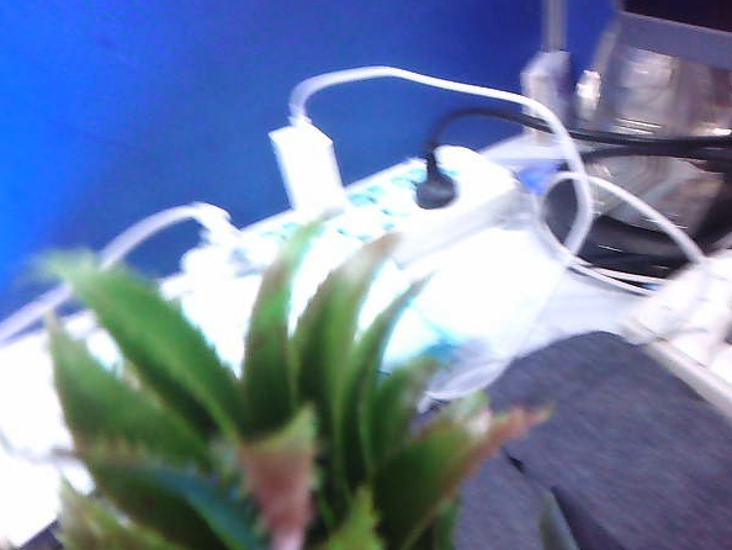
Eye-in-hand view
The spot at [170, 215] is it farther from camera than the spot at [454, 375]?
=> yes
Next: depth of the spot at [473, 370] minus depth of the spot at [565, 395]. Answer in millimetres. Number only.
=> 56
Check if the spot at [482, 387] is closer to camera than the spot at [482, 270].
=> yes
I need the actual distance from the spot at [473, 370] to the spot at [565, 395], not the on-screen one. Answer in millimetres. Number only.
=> 68
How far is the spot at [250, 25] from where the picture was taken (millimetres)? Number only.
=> 429
